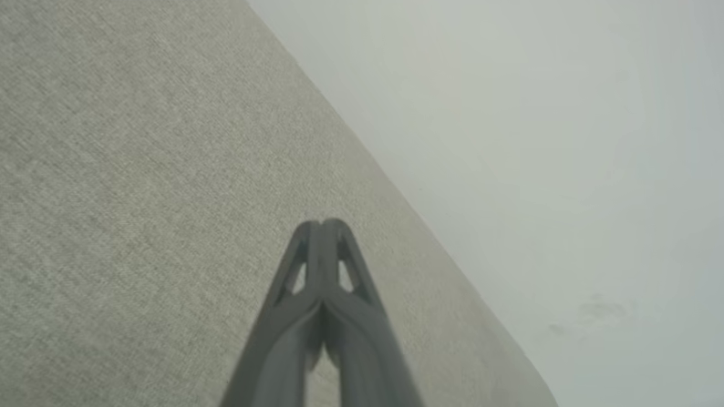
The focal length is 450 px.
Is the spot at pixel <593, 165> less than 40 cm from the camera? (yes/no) No
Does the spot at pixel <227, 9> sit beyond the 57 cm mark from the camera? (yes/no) No
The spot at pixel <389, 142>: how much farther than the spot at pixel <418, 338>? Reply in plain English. About 34.7 cm further away.
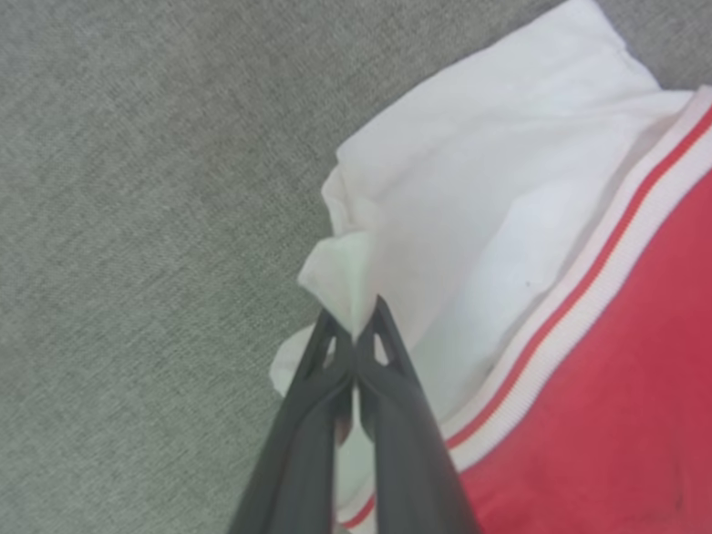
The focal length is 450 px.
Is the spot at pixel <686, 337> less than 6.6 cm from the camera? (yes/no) No
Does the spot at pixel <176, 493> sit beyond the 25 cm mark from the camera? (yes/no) No
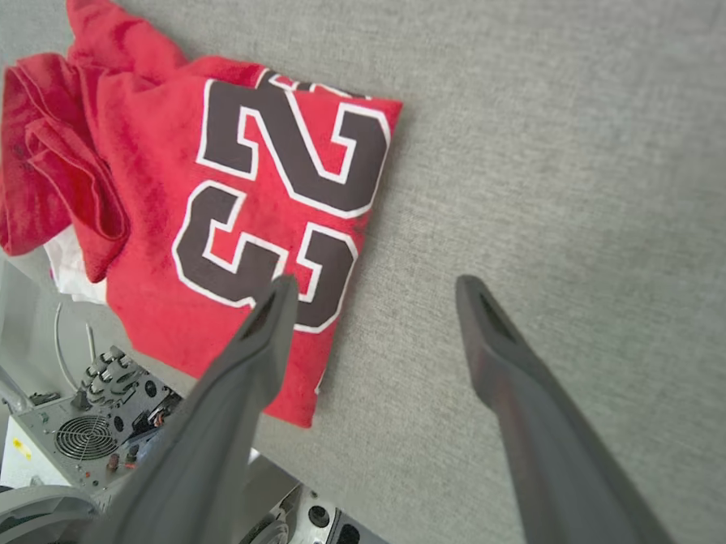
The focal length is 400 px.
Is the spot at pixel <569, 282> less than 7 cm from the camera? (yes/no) No
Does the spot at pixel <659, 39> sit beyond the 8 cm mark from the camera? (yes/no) Yes
